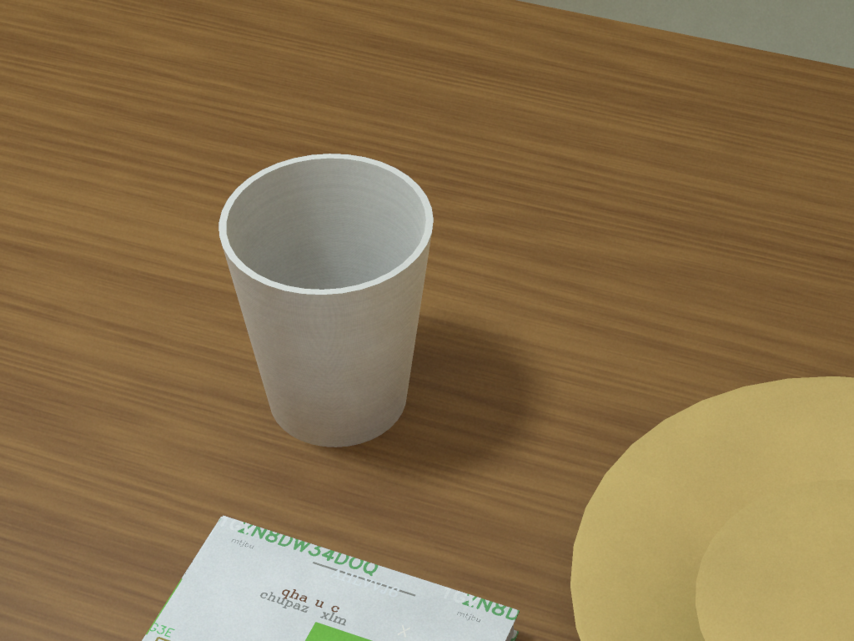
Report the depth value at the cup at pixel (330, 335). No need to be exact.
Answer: 77 centimetres
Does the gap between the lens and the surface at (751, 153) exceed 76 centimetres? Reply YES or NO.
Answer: YES
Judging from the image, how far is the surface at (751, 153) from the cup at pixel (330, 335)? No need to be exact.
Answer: 30 centimetres
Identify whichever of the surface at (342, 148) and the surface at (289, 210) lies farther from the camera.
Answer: the surface at (342, 148)
